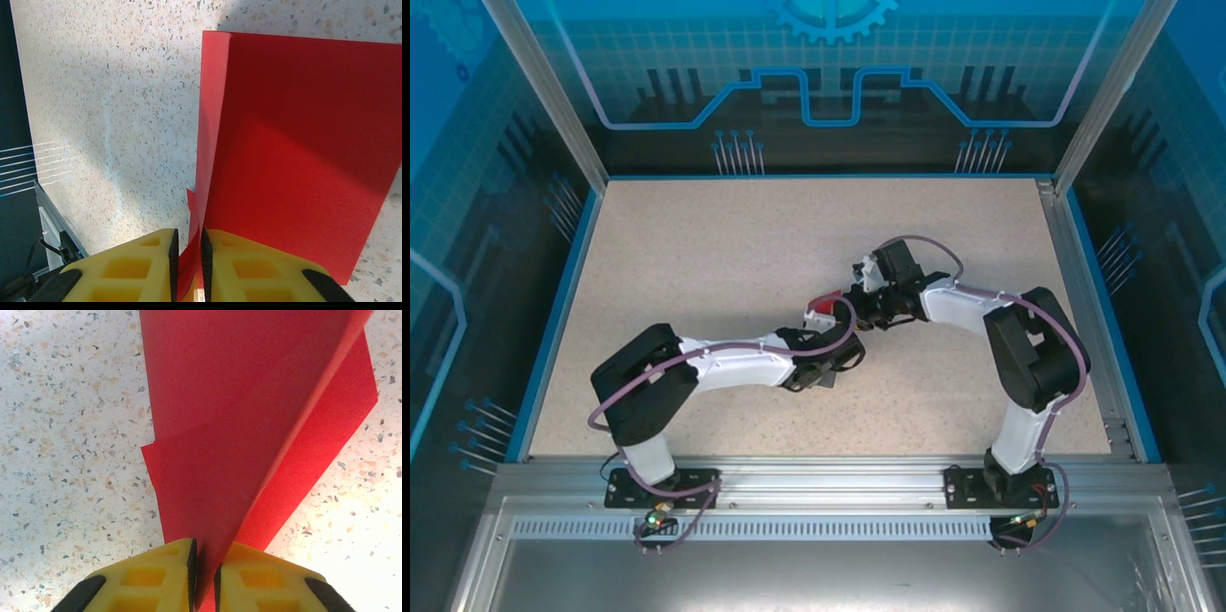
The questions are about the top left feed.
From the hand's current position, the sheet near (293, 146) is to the right.
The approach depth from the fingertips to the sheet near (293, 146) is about 1in.
